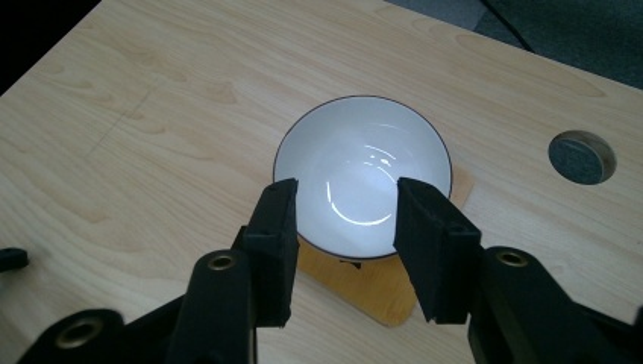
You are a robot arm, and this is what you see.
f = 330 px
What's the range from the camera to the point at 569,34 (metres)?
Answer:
0.946 metres
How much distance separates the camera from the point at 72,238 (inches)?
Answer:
11.8 inches
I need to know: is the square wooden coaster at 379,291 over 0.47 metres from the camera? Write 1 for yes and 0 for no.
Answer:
0
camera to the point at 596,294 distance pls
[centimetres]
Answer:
23.4 centimetres
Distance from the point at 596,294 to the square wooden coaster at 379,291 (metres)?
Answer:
0.154 metres
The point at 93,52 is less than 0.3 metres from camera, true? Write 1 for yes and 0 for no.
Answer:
0
